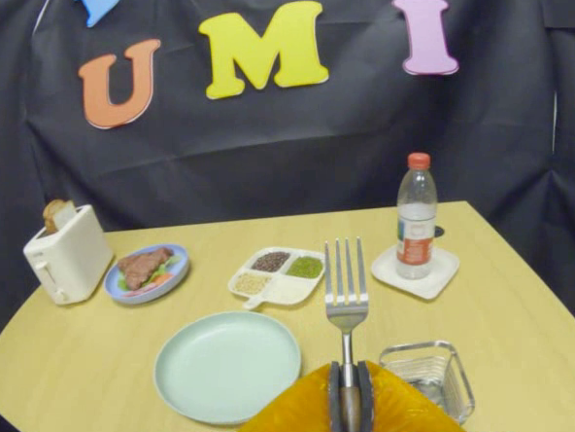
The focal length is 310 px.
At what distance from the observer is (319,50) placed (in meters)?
0.769

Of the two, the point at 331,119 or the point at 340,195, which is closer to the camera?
the point at 331,119

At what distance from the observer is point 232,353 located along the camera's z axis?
1.284 feet

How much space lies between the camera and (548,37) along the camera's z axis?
53.6 centimetres

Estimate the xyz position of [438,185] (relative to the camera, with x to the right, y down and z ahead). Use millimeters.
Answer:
(457, -113, 879)

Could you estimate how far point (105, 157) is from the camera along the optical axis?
2.950 feet

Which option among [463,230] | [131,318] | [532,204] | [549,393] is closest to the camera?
[549,393]

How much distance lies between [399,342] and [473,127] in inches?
29.97

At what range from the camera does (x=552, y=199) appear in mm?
735

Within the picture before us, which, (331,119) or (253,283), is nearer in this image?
(253,283)

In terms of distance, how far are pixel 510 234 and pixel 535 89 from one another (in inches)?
22.40

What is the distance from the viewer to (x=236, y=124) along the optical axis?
0.876m

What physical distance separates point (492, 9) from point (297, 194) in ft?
3.024

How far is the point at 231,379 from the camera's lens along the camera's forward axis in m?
0.346

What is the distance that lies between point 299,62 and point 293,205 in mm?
489

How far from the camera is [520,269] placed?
43.4cm

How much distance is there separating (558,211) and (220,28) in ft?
4.046

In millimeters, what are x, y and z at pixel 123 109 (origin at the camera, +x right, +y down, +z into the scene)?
(-549, -385, 848)

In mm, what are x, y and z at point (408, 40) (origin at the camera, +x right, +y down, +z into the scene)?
(301, -575, 699)

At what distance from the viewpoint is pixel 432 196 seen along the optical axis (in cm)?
42.1

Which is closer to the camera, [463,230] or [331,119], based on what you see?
[463,230]

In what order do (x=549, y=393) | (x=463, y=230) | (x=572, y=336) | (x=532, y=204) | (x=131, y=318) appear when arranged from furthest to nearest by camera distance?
(x=532, y=204) → (x=463, y=230) → (x=131, y=318) → (x=572, y=336) → (x=549, y=393)

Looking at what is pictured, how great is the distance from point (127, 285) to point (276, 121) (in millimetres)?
625
